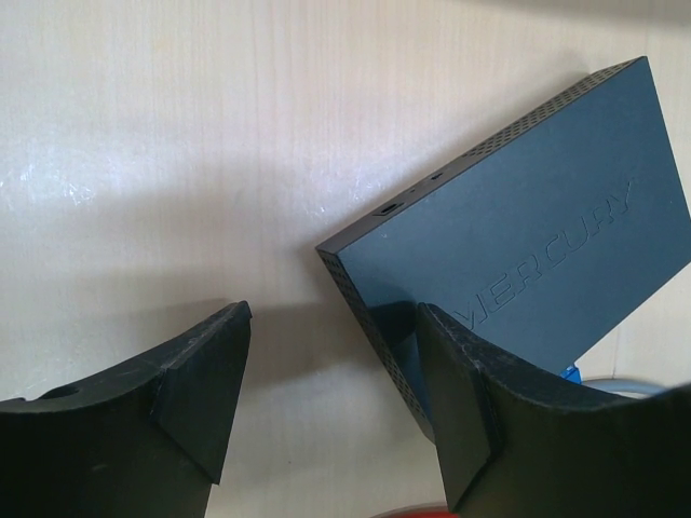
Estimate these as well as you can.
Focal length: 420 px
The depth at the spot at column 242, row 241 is 15 cm.
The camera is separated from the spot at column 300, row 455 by 17 cm.
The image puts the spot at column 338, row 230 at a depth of 16 cm.
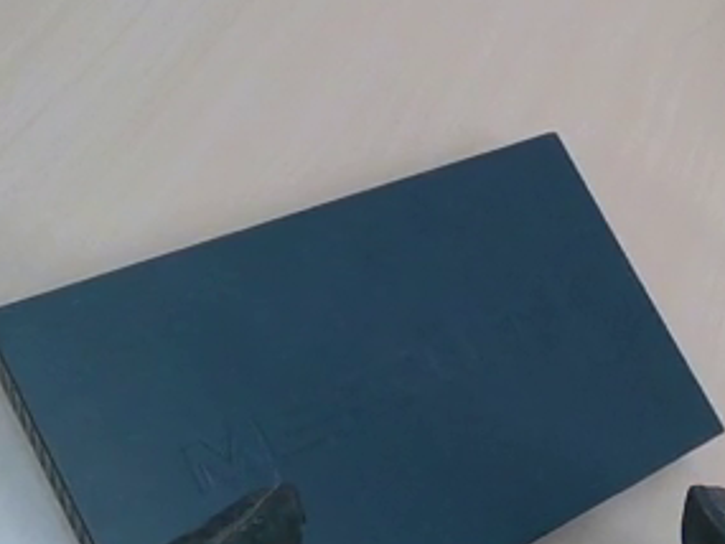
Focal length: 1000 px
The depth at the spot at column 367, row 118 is 30 cm.
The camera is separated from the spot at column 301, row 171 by 29 cm.
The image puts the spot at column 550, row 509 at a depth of 24 cm.
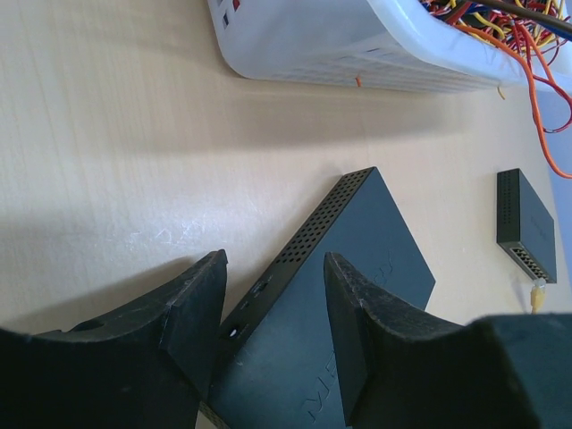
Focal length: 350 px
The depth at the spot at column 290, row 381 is 15 cm.
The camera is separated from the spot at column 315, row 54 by 14 cm.
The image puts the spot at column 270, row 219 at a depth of 18 cm.
